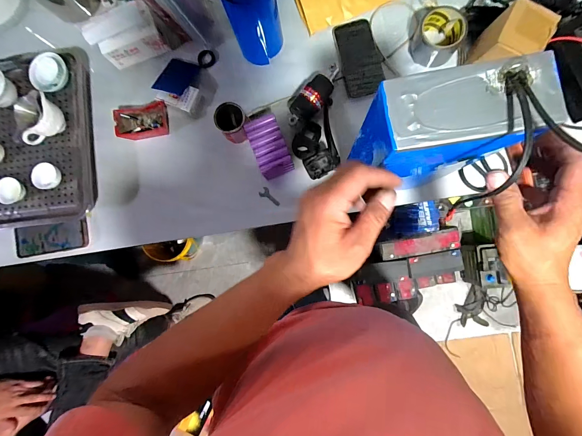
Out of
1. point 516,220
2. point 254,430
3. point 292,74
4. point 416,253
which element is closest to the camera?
point 254,430

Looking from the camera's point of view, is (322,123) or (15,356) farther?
(15,356)

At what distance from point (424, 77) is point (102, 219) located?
67.3cm

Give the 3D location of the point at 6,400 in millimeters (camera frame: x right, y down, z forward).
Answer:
(-777, 498, 799)

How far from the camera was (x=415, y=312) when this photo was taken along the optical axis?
131.5 cm

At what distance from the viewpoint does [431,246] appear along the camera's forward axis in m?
1.010

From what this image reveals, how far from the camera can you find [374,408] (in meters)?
0.236

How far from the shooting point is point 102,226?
0.649 meters

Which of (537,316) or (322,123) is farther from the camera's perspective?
(322,123)

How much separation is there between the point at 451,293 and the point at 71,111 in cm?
147.5

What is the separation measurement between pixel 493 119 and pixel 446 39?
0.479 meters

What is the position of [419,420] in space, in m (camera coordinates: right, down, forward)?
(0.103, 0.163, 0.236)

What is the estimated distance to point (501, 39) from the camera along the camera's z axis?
1.637 ft

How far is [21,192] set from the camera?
0.634 m

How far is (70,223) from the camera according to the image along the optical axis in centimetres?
65.3

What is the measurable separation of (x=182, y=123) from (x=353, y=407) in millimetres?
651

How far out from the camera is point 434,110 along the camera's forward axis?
0.271m

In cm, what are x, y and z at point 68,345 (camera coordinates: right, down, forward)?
(-69.2, 39.6, 91.0)

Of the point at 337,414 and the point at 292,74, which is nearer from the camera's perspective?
the point at 337,414

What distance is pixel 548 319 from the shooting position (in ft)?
0.951

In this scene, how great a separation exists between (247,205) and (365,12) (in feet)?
1.727

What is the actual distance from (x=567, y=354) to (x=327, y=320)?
0.793 ft

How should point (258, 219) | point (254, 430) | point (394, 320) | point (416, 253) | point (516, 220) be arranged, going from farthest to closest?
point (416, 253) > point (258, 219) > point (394, 320) > point (516, 220) > point (254, 430)
